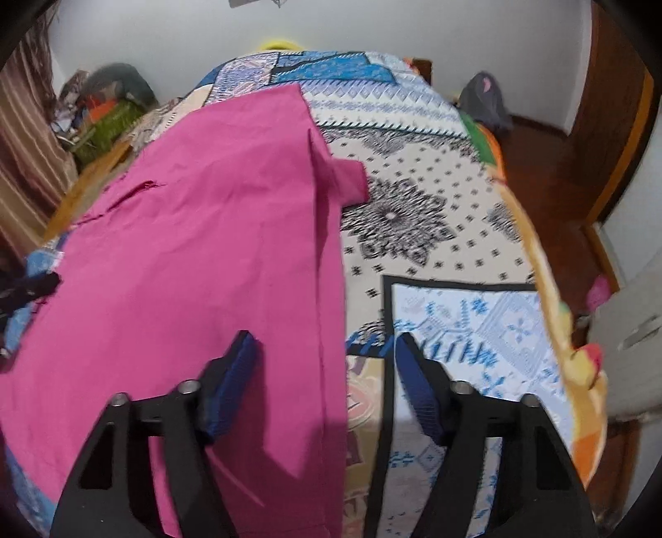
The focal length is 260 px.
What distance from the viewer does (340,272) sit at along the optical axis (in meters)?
0.171

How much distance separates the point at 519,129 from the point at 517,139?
8.24 inches

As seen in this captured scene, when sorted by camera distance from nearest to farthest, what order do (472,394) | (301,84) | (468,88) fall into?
(472,394)
(301,84)
(468,88)

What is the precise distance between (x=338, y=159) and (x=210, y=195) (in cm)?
11.8

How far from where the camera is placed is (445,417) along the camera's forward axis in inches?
2.50

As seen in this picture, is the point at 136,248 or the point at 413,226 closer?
the point at 136,248

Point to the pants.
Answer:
[198,257]

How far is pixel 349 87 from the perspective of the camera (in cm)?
33.4

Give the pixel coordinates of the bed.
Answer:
(455, 314)

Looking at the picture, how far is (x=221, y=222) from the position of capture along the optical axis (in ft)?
0.594

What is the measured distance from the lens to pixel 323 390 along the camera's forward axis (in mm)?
124

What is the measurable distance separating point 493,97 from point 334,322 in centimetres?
161.7

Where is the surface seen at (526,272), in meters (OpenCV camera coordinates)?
(0.186, -0.002, 0.181)

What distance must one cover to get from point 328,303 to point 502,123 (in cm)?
151.9

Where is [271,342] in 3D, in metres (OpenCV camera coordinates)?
(-0.027, 0.036, 0.129)

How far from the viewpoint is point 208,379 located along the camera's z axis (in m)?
0.078

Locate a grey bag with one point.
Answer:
(484, 99)

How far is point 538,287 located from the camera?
175mm

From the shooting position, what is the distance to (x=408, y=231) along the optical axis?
0.219 metres

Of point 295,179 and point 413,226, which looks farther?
point 413,226
